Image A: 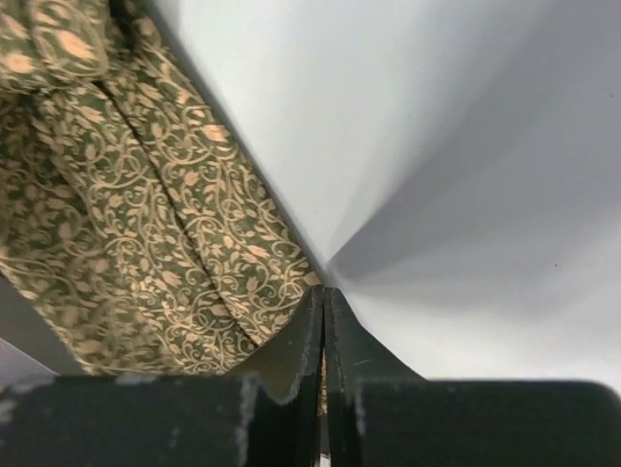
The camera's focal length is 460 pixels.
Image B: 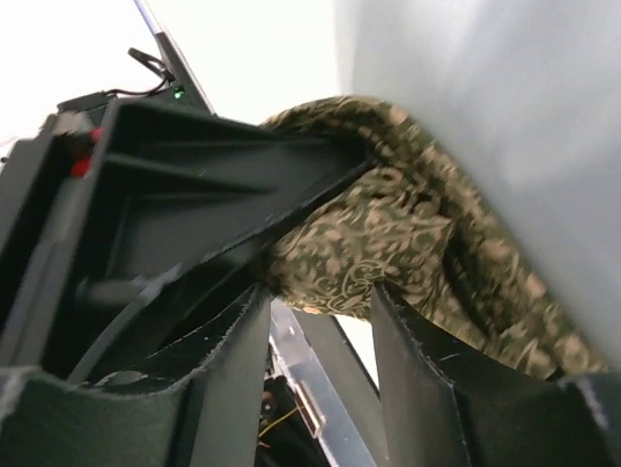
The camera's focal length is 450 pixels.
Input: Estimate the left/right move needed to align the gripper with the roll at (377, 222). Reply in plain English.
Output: Measured left/right from the fingertips, the roll at (377, 222) sits 0.7 in to the right.
